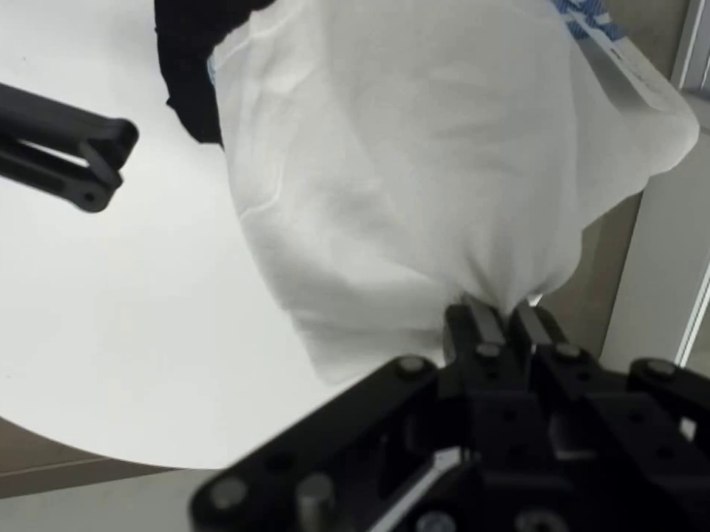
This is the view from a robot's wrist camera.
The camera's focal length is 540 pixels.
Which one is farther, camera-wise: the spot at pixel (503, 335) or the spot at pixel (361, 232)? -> the spot at pixel (361, 232)
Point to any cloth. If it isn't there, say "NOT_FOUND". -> (422, 148)
